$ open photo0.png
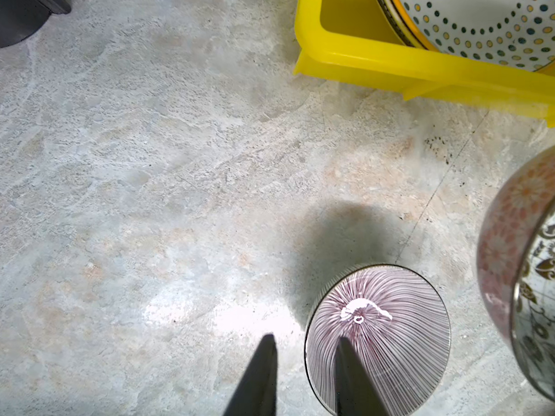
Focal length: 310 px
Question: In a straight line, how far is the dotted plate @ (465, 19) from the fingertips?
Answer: 26.4 centimeters

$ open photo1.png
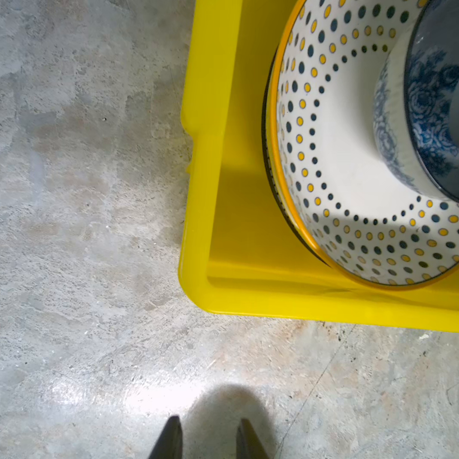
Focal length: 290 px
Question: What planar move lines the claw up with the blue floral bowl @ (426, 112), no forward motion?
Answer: right: 11.4 centimeters, then up: 8.7 centimeters

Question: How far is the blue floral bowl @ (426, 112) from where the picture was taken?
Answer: 14.8 centimeters

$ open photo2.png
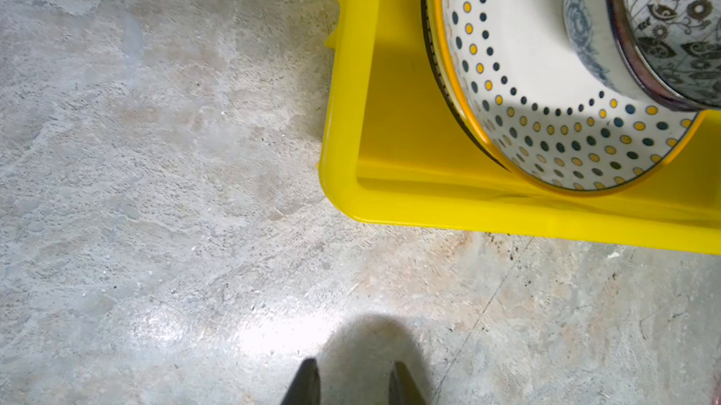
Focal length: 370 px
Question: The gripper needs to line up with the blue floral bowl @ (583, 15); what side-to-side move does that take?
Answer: right: 11.3 centimeters

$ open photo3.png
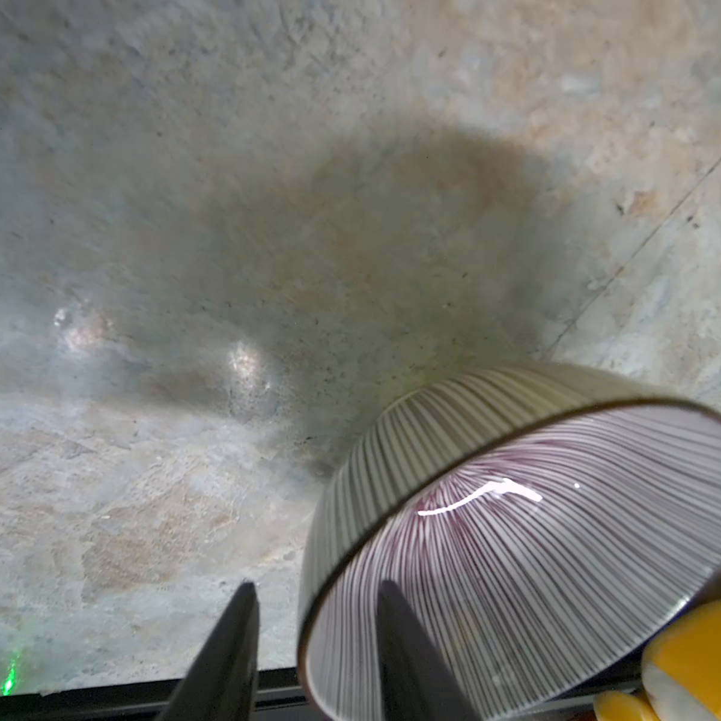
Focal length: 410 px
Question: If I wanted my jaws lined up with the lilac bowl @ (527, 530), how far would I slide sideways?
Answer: right: 7.4 centimeters

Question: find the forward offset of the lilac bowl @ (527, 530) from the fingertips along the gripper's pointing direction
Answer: 3.9 centimeters

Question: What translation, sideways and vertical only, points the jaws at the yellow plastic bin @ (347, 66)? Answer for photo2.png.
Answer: left: 0.0 centimeters, then up: 5.8 centimeters

